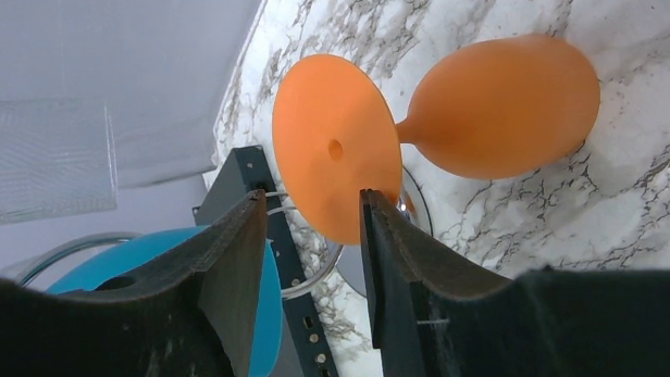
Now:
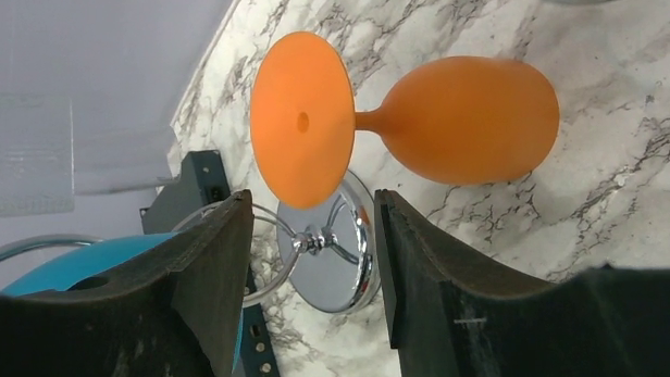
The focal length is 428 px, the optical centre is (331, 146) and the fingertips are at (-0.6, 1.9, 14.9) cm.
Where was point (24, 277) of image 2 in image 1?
[64, 277]
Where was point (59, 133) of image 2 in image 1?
[97, 133]
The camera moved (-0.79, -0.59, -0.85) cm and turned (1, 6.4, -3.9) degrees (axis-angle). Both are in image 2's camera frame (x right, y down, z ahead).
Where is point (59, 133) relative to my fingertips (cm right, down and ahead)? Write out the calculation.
In image 1: (97, 133)
Lens distortion: small
Without the rotation = (97, 133) rotated by (-1, -6.4, 3.9) degrees = (32, 121)
Shift in x = 32 - 59 = -27 px
Pixels from centre = 32 - 331 = -299 px
Depth = (focal length × move right - pixels from centre × move ahead) / shift = (428 × (-0.79) - (-299) × (-0.85)) / (-27) = (-338.12 - 254.15) / (-27) = -592.27 / (-27) = 21.9 cm
Right of the camera ≈ -14.1 cm
Down from the camera ≈ -0.7 cm
From the fingertips = (right, down, depth) - fingertips = (-14.1, -0.7, 21.9) - (-0.6, 1.9, 14.9) = (-13.5, -2.6, 7.0) cm
Would closing now pinch that exact spot? no
